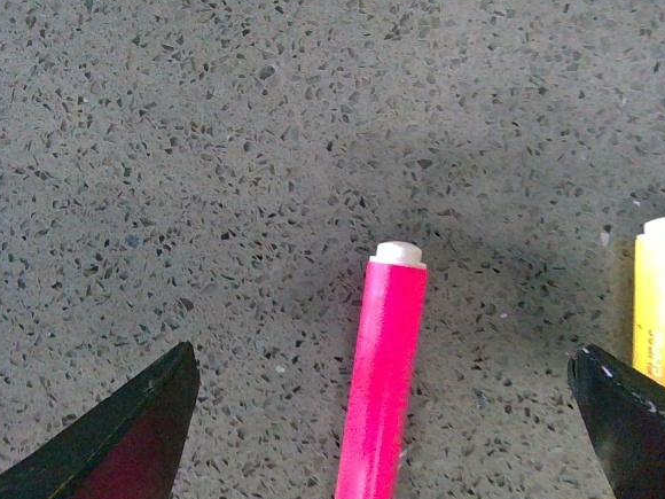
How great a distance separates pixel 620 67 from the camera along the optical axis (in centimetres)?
12.2

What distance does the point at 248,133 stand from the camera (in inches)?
5.13

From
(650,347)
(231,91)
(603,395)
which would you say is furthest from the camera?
(231,91)

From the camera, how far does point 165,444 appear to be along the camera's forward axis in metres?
0.086

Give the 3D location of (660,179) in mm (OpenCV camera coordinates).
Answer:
(87, -19, 119)

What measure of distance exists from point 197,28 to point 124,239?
0.065m

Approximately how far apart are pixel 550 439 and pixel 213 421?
9.2 cm

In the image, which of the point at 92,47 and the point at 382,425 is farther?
the point at 92,47

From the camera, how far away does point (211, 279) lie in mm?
129

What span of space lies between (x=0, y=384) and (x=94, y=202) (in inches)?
2.36

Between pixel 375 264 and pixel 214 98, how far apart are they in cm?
6.7

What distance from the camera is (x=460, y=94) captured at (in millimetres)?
126

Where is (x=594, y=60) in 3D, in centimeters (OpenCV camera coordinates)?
(7.2, -5.2, 12.3)

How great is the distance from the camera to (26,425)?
0.132 meters

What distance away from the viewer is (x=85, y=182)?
0.437 feet

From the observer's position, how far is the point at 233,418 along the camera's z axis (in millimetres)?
127

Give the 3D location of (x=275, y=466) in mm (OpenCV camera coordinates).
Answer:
(-16, 60, 126)

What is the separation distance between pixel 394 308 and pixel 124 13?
116mm

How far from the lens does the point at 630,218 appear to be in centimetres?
12.0

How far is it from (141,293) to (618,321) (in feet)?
0.431

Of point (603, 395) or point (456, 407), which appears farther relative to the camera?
point (456, 407)

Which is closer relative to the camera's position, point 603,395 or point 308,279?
point 603,395

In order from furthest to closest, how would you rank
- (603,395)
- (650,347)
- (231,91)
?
(231,91), (650,347), (603,395)
